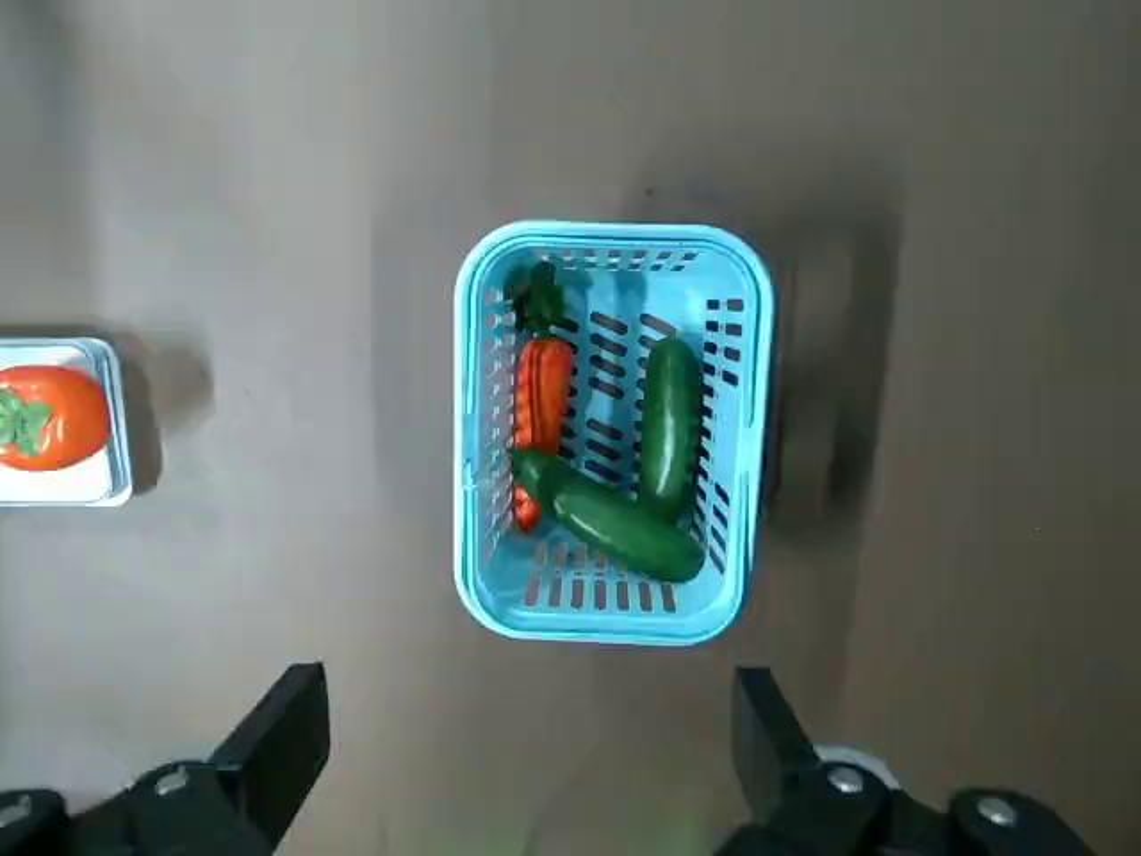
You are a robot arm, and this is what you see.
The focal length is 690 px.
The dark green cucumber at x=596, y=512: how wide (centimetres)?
Around 4.4 cm
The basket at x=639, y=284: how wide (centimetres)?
Around 19.7 cm
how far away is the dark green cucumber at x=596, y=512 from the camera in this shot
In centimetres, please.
Around 52.6 cm
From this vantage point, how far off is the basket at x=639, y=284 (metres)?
Around 0.571 m
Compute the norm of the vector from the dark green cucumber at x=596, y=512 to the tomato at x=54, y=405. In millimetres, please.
Around 412 mm
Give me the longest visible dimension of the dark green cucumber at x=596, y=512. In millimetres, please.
Around 165 mm
